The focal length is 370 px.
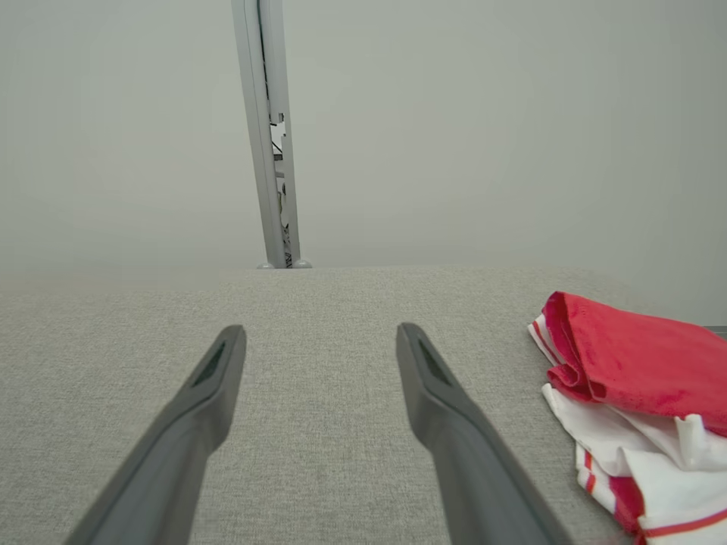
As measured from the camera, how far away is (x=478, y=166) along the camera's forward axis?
2.142 feet

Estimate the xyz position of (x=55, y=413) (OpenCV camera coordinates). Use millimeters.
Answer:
(-200, 93, 216)

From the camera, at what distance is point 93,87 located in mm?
520

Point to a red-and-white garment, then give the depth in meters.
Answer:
(664, 378), 0.232 meters

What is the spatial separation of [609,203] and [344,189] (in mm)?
462

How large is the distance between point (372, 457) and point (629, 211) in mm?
710

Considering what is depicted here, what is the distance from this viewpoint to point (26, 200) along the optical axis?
1.918 feet

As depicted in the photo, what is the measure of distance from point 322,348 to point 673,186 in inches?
28.45

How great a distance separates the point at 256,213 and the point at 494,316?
17.98 inches

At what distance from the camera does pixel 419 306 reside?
0.36 meters

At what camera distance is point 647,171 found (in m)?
0.68

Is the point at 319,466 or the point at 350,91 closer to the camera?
the point at 319,466

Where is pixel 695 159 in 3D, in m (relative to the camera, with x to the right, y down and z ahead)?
(0.552, -0.189, 0.676)

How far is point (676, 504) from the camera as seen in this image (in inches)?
7.41

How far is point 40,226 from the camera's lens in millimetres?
610

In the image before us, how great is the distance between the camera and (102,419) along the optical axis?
216 millimetres

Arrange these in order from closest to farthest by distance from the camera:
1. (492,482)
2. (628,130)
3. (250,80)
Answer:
(492,482), (250,80), (628,130)

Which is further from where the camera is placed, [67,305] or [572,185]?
[572,185]
